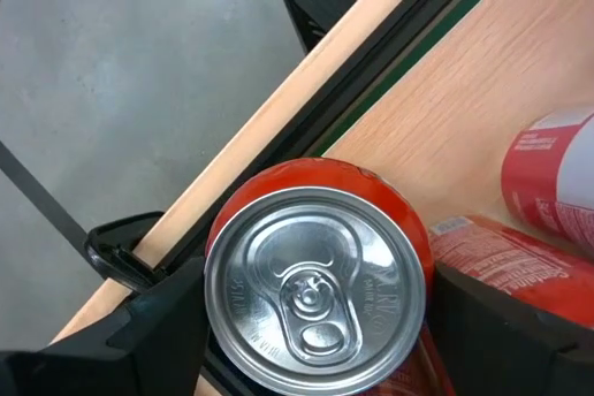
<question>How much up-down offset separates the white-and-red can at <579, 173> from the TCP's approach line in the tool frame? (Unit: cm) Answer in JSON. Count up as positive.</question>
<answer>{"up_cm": 2.4}</answer>
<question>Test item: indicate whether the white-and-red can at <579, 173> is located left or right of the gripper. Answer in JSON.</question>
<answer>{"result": "right"}</answer>
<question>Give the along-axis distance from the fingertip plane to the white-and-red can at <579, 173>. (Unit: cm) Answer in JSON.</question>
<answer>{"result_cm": 2.6}</answer>
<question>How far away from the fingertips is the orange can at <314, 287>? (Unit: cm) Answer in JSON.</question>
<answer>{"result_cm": 2.2}</answer>
